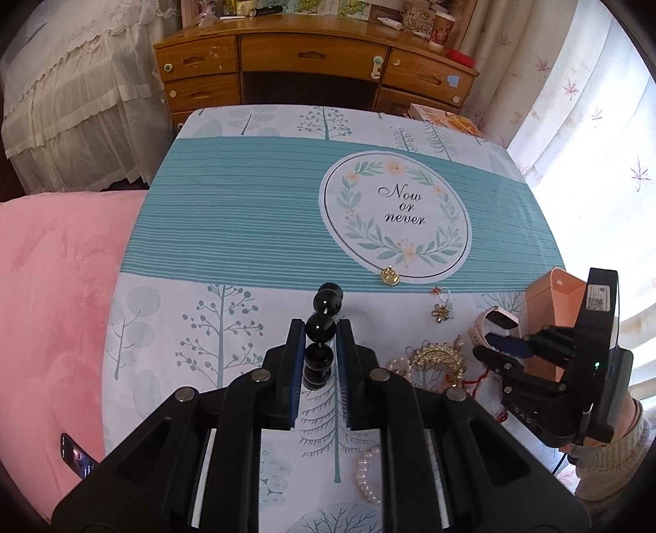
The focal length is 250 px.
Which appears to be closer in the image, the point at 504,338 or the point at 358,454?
the point at 358,454

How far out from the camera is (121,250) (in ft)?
1.198

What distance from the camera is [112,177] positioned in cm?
95.3

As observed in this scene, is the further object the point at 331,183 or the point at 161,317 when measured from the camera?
the point at 331,183

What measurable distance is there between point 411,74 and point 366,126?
0.559 meters

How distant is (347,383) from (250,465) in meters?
0.045

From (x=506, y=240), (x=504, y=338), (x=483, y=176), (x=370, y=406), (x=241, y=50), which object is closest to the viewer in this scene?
(x=370, y=406)

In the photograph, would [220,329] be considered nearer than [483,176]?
Yes

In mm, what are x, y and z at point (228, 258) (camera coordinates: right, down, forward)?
(-93, 0, 241)

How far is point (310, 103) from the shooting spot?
0.809 m

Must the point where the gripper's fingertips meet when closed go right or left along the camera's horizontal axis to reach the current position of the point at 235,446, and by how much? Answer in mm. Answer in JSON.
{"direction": "left", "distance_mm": 21}

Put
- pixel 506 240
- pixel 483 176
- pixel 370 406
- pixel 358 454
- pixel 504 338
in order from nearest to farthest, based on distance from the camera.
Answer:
pixel 370 406, pixel 358 454, pixel 504 338, pixel 506 240, pixel 483 176

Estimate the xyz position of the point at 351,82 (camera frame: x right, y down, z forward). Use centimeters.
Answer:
(10.6, -61.3, 72.2)

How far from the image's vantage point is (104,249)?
0.354m

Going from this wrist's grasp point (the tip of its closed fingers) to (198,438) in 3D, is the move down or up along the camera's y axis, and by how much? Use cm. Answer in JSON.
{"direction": "down", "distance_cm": 2.0}

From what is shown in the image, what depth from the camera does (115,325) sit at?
0.624ft

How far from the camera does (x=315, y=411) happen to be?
0.183m

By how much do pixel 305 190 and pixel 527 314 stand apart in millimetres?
332

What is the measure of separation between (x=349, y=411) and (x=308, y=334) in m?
0.053

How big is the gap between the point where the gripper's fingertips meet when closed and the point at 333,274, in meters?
0.116

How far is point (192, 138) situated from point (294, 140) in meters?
0.165

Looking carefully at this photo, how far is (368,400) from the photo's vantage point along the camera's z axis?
7.2cm

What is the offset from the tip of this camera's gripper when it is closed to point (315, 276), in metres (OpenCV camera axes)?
(-0.005, -0.017, 0.111)

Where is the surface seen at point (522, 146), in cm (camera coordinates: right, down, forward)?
(59.7, -33.0, 51.4)

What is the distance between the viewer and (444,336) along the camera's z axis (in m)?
0.223

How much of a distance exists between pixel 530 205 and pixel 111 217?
2.765 ft

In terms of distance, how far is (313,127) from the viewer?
0.355m
